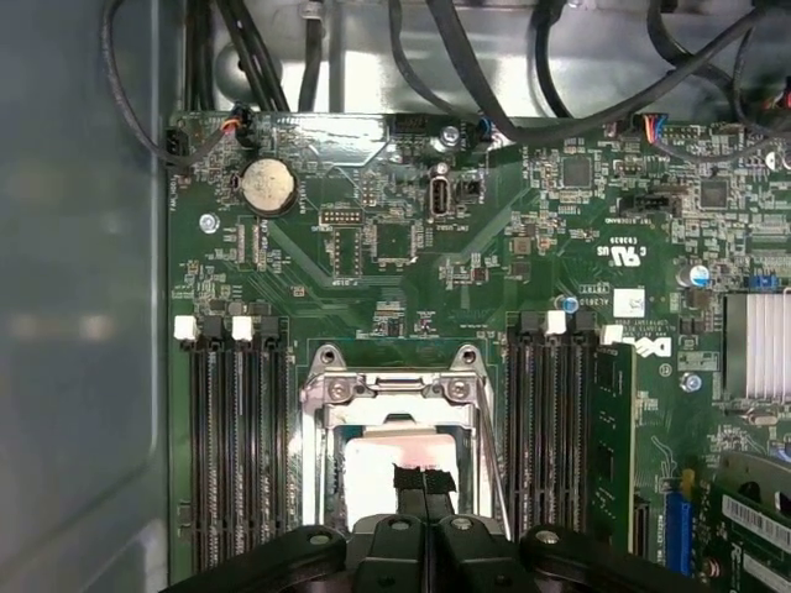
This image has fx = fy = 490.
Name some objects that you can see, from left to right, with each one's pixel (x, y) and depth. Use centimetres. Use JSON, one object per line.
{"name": "black cable", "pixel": [190, 26], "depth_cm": 20.7}
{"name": "black RAM slot", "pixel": [199, 509], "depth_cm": 19.3}
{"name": "black cable", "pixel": [204, 66], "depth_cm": 20.7}
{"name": "black RAM slot", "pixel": [224, 403], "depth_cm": 19.2}
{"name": "black RAM slot", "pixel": [247, 357], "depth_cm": 19.1}
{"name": "black cable", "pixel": [249, 66], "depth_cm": 20.2}
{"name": "black cable", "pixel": [250, 33], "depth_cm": 20.1}
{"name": "black RAM slot", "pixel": [273, 356], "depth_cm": 19.2}
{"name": "black cable", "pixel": [308, 93], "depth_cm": 20.9}
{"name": "black cable", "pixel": [404, 67], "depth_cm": 20.6}
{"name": "black cable", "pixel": [455, 40], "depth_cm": 13.8}
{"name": "black cable", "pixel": [548, 84], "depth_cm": 20.2}
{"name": "black RAM slot", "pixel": [548, 377], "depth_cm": 19.7}
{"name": "green expansion card", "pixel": [579, 331], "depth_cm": 18.5}
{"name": "black cable", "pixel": [666, 46], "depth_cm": 18.9}
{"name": "blue connector", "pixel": [679, 521], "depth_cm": 19.6}
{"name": "silver heatsink", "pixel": [758, 334], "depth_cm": 19.2}
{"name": "blue connector", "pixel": [768, 282], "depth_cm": 20.2}
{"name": "black cable", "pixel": [781, 132], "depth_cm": 19.3}

